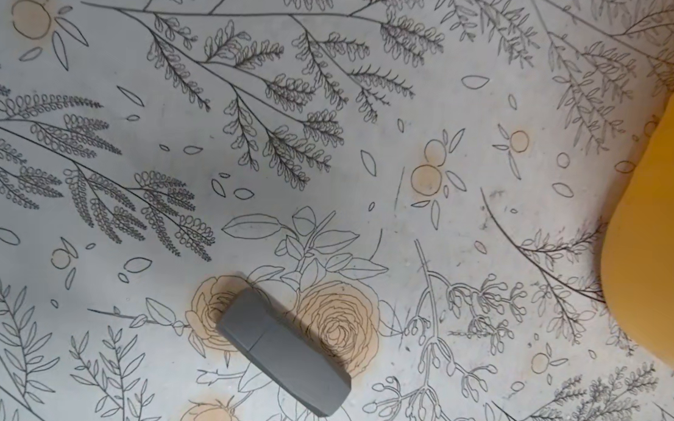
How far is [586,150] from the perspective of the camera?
0.184 meters

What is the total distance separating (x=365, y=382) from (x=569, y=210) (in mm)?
107

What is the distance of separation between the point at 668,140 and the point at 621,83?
2.7cm

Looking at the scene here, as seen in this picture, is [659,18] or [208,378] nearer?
[208,378]

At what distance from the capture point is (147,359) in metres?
0.129

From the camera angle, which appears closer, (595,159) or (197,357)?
(197,357)

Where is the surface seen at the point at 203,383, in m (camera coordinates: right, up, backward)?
(-0.047, -0.057, -0.136)

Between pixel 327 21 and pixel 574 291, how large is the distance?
14.4 centimetres

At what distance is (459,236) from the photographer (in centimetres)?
16.7

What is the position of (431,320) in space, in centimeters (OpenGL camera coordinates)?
(3.6, -4.1, -16.4)

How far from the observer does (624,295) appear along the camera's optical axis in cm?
17.5

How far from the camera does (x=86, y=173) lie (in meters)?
0.122

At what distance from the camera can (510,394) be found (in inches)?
7.02

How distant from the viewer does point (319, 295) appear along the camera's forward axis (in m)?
0.149

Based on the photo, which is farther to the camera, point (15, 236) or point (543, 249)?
point (543, 249)

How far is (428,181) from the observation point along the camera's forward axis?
0.161 m

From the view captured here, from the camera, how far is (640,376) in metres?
0.202

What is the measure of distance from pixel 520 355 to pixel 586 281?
42mm

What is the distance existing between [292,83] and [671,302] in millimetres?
149

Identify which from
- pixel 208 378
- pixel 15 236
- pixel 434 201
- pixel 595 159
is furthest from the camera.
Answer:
pixel 595 159

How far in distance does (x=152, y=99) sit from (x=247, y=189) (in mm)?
40

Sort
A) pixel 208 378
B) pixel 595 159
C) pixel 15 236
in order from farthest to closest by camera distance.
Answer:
pixel 595 159 → pixel 208 378 → pixel 15 236

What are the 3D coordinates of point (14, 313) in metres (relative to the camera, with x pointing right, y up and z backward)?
(-0.102, -0.030, -0.116)
